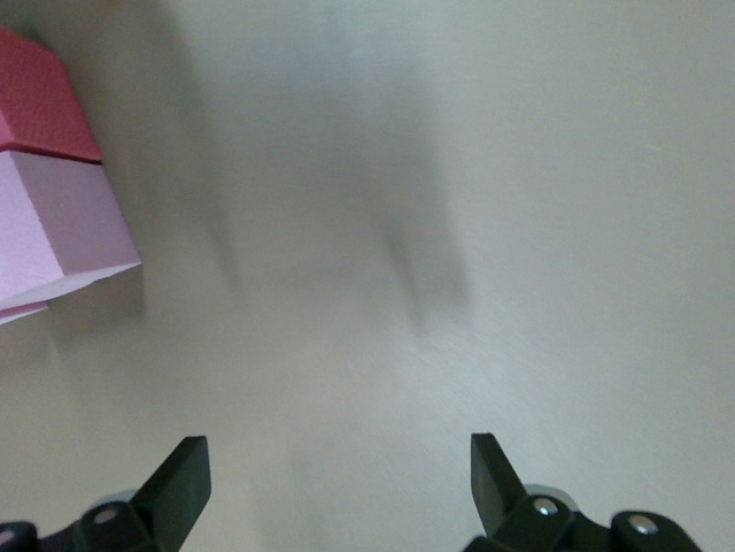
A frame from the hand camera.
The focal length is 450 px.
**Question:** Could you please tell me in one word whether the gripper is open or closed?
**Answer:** Open

**Question:** How much lateral travel brings the tool tip in line with the pink corner block seen at (52,230)? (in centimetres)
**Answer:** 13.2 to the left

**Question:** Is the pink corner block seen at (52,230) still farther away than 3 cm along the line the tool tip is pointing? Answer yes or no.
**Answer:** Yes.

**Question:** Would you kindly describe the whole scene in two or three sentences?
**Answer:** A red block and a pale lilac block sit at the left edge of the photo, with a sliver of something pink just below them. The rest of the view is mostly a plain, pale surface with soft shadows across it. Black gripper fingers with silver-coloured screws reach in from the bottom, spread apart with nothing between them.

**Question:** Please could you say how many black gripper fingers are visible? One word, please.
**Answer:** Two

